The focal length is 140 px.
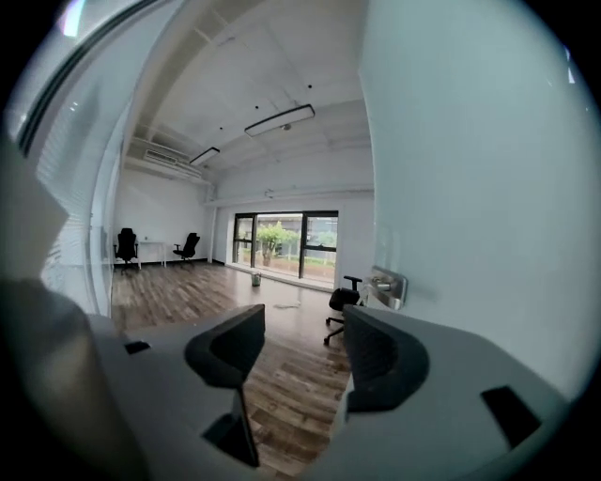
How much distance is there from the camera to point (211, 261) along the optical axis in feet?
16.001

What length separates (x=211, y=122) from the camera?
2261mm

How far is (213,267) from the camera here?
4.203m

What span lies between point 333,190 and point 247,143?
244.5 cm

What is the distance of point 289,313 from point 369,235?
202.3cm

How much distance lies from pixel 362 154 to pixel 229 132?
301.4 cm

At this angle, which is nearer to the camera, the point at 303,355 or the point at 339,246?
the point at 303,355

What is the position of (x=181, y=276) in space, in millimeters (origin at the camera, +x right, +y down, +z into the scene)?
(-3050, 990, 2926)

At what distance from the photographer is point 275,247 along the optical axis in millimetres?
4003

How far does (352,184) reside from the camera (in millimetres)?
2577

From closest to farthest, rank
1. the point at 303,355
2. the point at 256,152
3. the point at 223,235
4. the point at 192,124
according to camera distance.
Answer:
the point at 303,355, the point at 192,124, the point at 256,152, the point at 223,235

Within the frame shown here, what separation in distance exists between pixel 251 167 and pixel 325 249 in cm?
323.9

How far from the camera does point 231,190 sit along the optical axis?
4.331 metres

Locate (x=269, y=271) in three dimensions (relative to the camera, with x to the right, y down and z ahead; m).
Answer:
(-0.925, 0.983, 4.092)

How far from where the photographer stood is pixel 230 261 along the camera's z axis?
15.403 feet

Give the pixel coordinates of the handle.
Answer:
[386, 285]

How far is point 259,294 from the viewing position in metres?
2.707

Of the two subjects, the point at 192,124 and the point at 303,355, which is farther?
the point at 192,124
